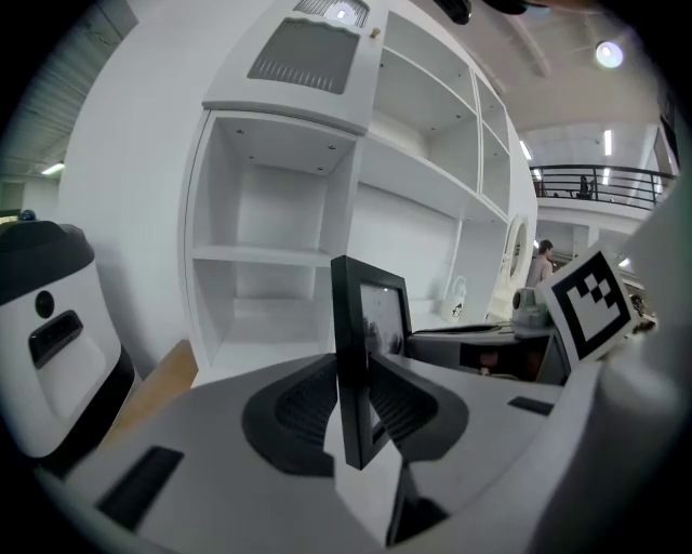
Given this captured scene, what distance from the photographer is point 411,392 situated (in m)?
0.061

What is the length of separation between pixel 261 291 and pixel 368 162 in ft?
1.616

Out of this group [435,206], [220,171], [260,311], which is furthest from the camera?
[435,206]

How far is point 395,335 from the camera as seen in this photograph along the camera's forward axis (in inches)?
5.35

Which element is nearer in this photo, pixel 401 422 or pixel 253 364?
pixel 401 422

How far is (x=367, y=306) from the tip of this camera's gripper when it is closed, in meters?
0.032

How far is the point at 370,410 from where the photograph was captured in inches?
4.05

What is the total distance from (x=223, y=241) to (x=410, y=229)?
644 millimetres

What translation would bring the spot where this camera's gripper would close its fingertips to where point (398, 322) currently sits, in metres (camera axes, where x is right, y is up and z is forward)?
(0.039, 0.009, 0.034)

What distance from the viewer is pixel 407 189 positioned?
0.495 m

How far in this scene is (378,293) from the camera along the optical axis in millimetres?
132

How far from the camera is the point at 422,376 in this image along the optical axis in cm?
6.6

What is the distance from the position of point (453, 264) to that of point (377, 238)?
47.2 centimetres

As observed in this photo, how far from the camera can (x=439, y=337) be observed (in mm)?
130

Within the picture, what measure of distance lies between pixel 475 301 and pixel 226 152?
3.259 ft

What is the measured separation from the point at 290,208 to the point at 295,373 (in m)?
0.488

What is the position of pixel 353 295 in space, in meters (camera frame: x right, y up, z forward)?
(0.003, -0.014, 0.109)

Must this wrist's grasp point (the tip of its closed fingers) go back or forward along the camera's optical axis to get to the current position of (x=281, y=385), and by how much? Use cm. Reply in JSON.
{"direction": "back", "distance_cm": 5.2}

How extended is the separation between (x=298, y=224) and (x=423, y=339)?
1.516 feet

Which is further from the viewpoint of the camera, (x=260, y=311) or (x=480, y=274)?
(x=480, y=274)

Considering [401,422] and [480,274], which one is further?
[480,274]

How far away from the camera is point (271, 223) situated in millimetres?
455

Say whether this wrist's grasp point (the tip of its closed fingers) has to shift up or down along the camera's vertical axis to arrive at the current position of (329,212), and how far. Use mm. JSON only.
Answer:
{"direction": "up", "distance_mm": 212}

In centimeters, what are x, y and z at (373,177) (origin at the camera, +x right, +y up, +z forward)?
(7.8, 29.7, 45.1)

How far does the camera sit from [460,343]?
112 millimetres

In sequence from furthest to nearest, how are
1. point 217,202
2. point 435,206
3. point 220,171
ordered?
point 435,206 > point 217,202 > point 220,171

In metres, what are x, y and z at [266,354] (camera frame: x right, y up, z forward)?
(-0.192, -0.186, 0.339)
